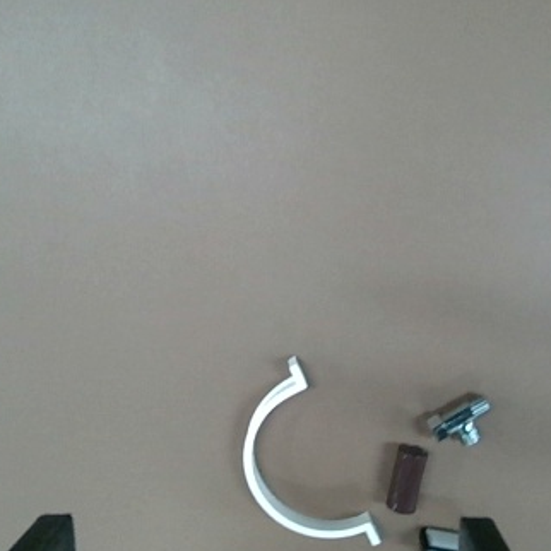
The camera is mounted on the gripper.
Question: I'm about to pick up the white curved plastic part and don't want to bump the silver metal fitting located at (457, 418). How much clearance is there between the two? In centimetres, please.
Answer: Roughly 9.2 cm.

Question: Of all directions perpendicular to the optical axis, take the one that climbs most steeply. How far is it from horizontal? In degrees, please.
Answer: Roughly 8°.

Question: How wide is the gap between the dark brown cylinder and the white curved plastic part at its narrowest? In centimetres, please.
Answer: Roughly 1.9 cm.

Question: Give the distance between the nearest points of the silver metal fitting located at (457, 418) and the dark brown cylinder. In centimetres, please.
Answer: Roughly 1.7 cm.

